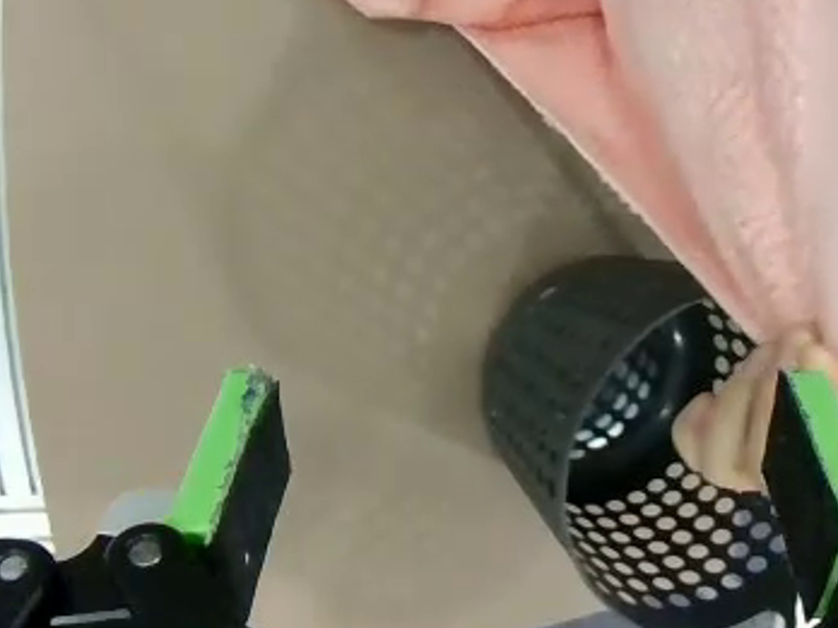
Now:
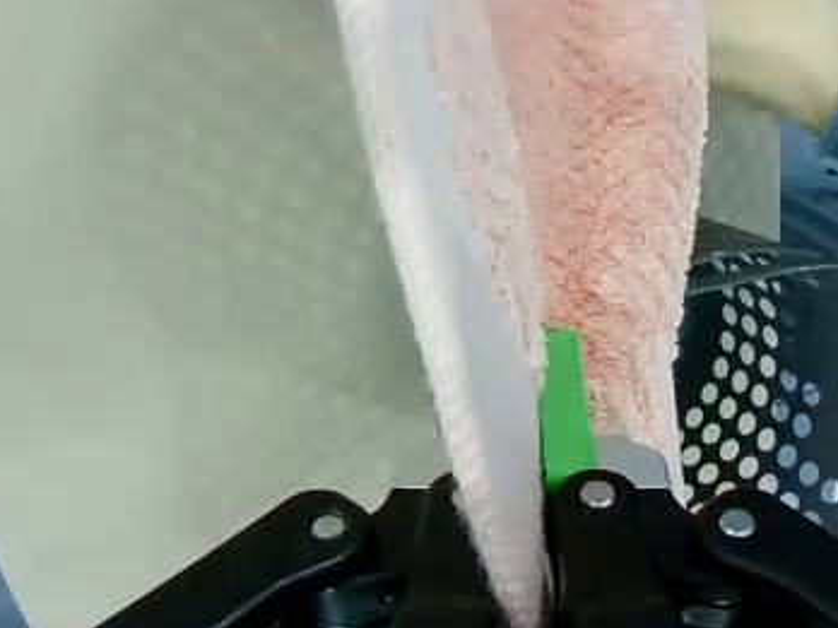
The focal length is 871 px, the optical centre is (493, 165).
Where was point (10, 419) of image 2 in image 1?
[104, 425]
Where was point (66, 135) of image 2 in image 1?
[204, 170]
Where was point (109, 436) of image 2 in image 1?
[195, 447]
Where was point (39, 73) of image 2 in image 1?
[188, 113]
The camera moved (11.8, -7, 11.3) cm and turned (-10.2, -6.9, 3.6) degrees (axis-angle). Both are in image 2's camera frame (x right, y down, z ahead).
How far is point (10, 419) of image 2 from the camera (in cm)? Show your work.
Match in image 1: (104, 425)
Lens distortion: too large to triangulate
Depth ≈ 48.4 cm
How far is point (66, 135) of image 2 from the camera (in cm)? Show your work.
Match in image 1: (204, 170)
Lens distortion: too large to triangulate
Depth ≈ 46.0 cm
